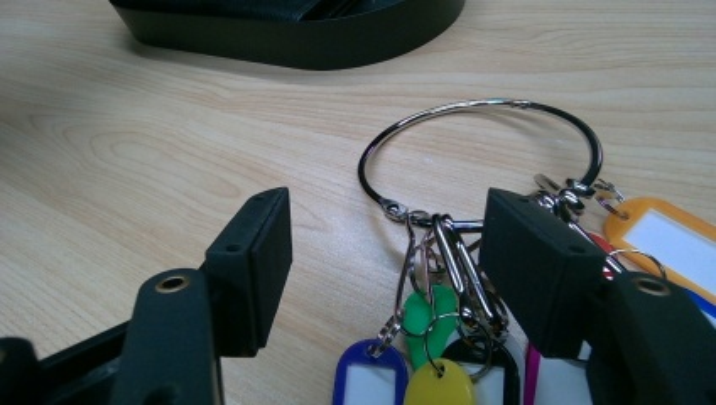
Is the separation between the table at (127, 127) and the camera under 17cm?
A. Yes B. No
B

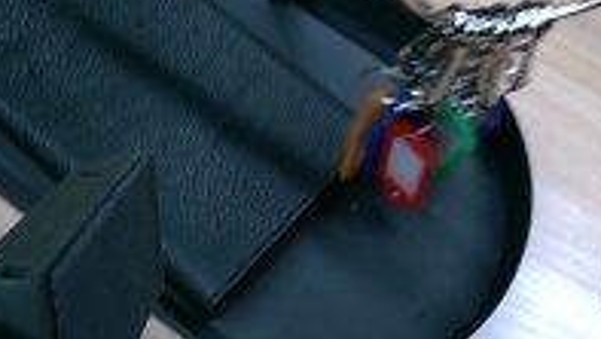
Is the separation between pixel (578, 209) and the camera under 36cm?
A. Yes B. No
A

